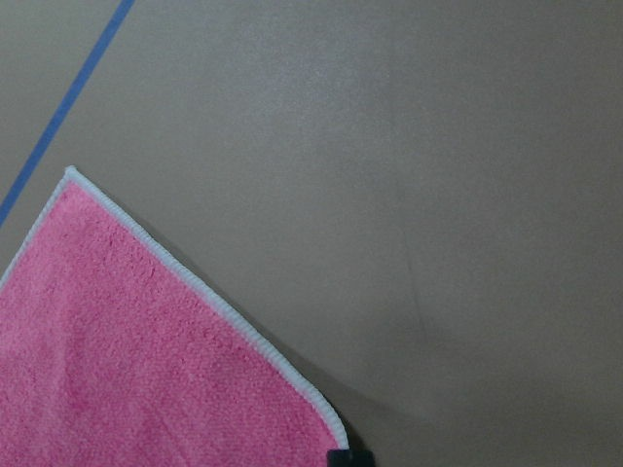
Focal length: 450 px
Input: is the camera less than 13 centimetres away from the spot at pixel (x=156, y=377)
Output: No.
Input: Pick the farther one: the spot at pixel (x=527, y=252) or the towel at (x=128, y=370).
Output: It would be the towel at (x=128, y=370).
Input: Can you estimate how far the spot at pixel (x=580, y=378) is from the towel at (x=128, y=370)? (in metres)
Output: They're about 0.195 metres apart.
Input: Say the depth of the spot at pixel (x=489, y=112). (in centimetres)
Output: The spot at pixel (x=489, y=112) sits about 18.0 centimetres away.
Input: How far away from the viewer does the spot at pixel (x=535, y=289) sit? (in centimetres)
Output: 16.4 centimetres, roughly.
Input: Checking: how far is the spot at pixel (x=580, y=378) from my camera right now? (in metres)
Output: 0.154 metres, roughly.
